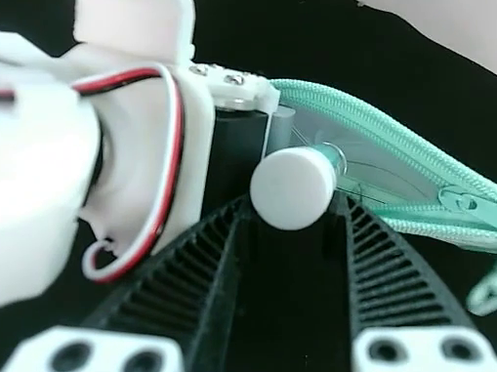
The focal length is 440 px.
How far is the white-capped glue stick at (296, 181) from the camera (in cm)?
12.8
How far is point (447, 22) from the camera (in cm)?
46.7
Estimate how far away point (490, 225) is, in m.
0.197
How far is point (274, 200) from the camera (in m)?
0.128
